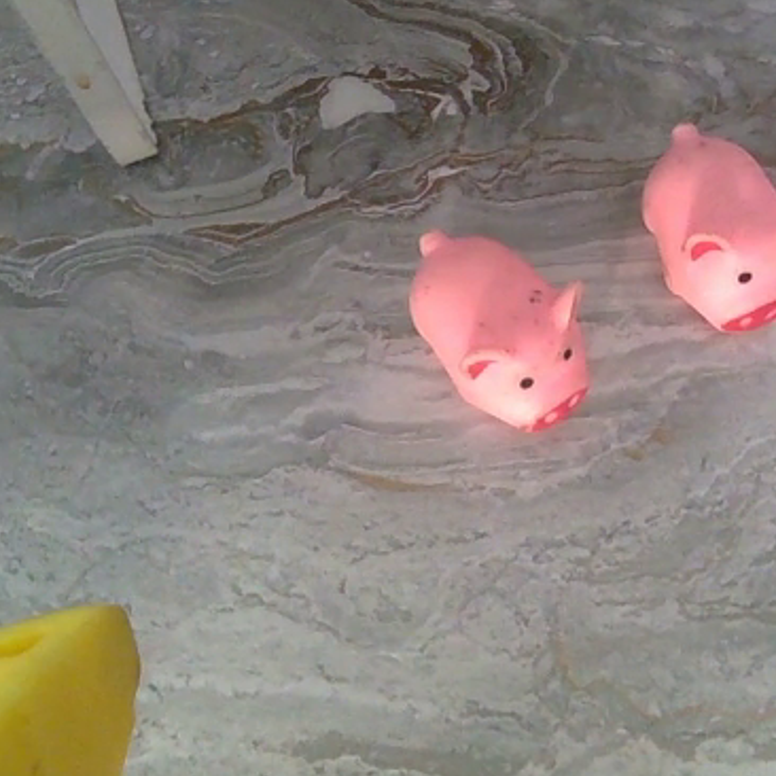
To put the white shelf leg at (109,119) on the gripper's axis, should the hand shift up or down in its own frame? up
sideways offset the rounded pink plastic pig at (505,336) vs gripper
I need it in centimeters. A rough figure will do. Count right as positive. +1
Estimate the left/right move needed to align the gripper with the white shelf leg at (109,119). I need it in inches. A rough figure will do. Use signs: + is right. -4
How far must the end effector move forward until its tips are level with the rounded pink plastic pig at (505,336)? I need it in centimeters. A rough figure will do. 9
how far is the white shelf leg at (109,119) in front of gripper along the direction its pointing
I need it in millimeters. 149
